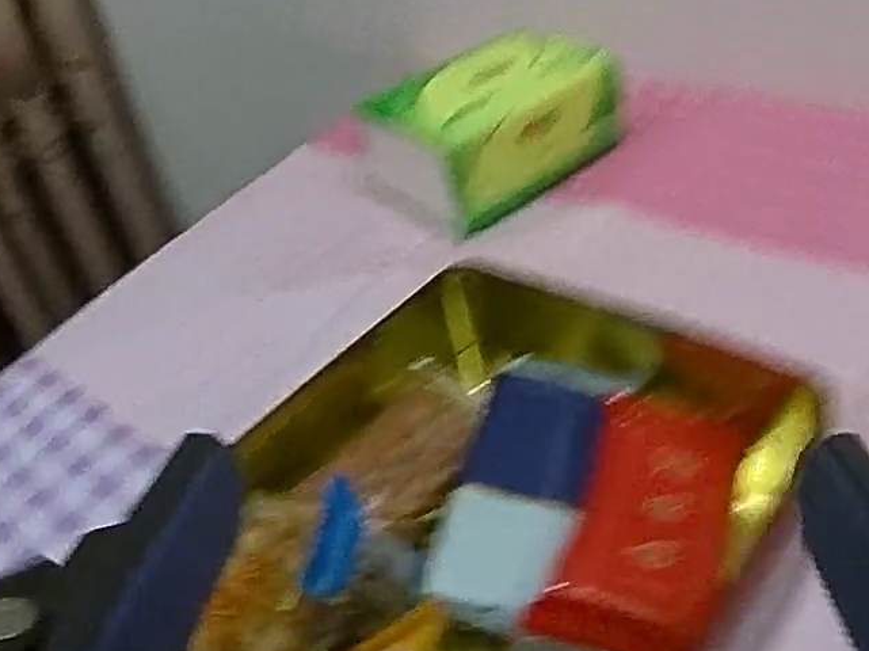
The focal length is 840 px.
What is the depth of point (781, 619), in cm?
24.5
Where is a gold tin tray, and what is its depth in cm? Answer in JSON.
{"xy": [473, 318], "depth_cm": 37.0}
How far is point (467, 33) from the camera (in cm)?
64.9
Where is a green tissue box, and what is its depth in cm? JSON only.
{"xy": [467, 140], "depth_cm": 44.1}
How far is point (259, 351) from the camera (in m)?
0.41
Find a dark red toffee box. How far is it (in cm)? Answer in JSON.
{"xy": [632, 587], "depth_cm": 24.8}
